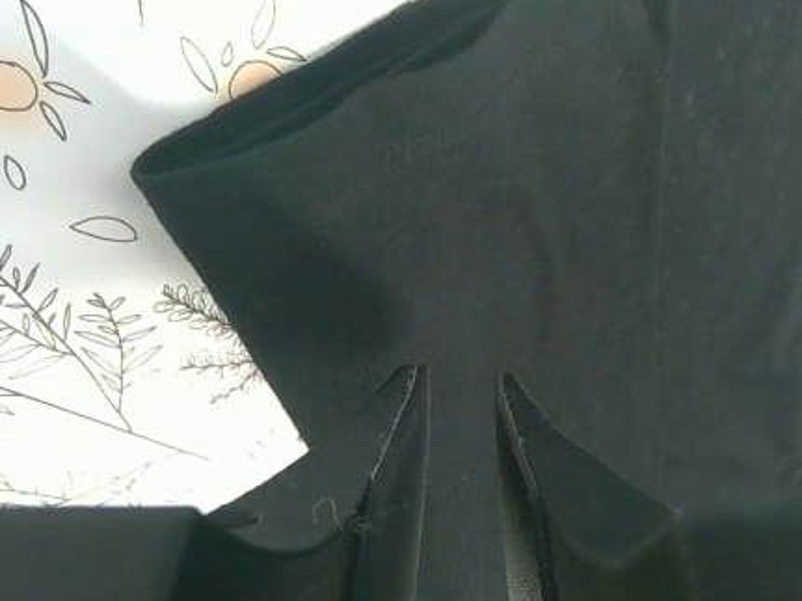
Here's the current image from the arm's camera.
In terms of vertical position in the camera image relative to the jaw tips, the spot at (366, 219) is further up.
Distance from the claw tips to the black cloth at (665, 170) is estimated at 11.0 cm.
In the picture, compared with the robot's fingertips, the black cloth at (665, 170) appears higher.
